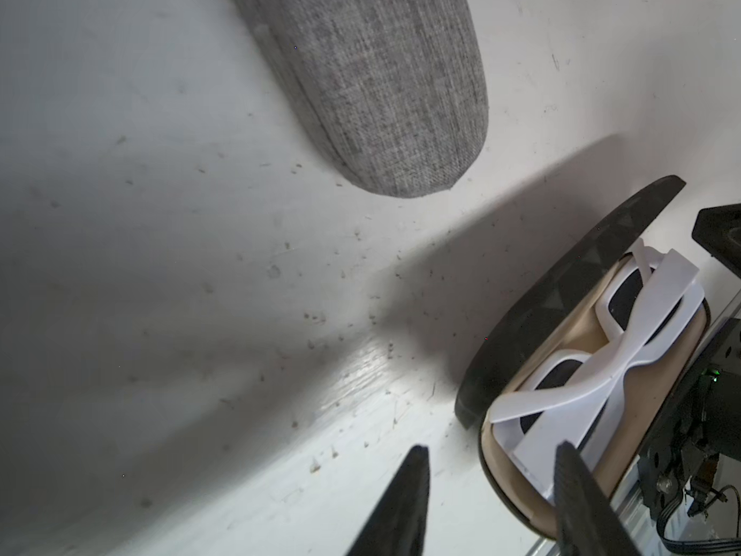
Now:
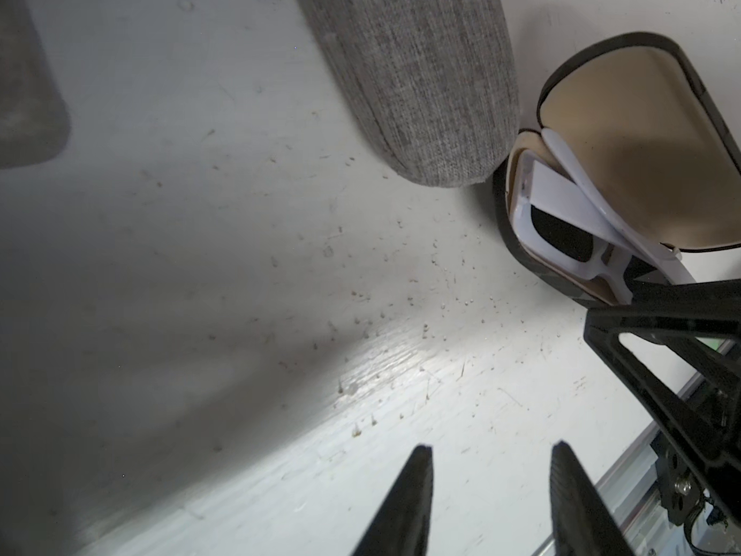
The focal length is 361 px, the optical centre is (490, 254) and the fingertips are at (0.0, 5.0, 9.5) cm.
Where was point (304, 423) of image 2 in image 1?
[257, 461]
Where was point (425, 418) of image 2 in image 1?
[393, 443]
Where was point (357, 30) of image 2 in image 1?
[290, 21]
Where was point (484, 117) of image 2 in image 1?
[446, 120]
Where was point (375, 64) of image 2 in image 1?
[314, 61]
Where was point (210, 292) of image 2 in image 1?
[128, 323]
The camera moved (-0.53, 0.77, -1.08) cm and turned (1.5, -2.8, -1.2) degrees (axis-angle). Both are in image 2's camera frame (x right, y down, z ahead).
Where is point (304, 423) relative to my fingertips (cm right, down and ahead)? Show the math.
Match in image 1: (257, 461)
Lens distortion: small
With the camera's turn undone = (257, 461) rotated by (-1.5, 2.8, 1.2) degrees = (274, 463)
Disparity in y = 463 - 423 = 40 px
Pixels from centre = 463 - 254 = 209 px
Depth = (focal length * move down - pixels from centre * move ahead) / disparity = (361 * 0.77 - 209 * (-1.08)) / 40 = (277.97 - (-225.72)) / 40 = 503.69 / 40 = 12.6 cm
Right of the camera: about -6.5 cm
Down from the camera: about 5.5 cm
From the fingertips = (right, down, depth) - fingertips = (-6.5, 5.5, 12.6) - (0.0, 5.0, 9.5) = (-6.5, 0.5, 3.1) cm
Would closing now pinch that exact spot? no
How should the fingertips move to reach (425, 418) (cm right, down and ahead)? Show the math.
Match in image 1: (393, 443)
Lens distortion: small
With the camera's turn undone = (393, 443) rotated by (-1.5, 2.8, 1.2) degrees = (406, 451)
Disparity in y = 451 - 418 = 33 px
Pixels from centre = 451 - 254 = 197 px
Depth = (focal length * move down - pixels from centre * move ahead) / disparity = (361 * 0.77 - 197 * (-1.08)) / 33 = (277.97 - (-212.76)) / 33 = 490.73 / 33 = 14.9 cm
Right of the camera: about -2.7 cm
Down from the camera: about 6.3 cm
From the fingertips = (right, down, depth) - fingertips = (-2.7, 6.3, 14.9) - (0.0, 5.0, 9.5) = (-2.7, 1.3, 5.4) cm
Would closing now pinch that exact spot? no
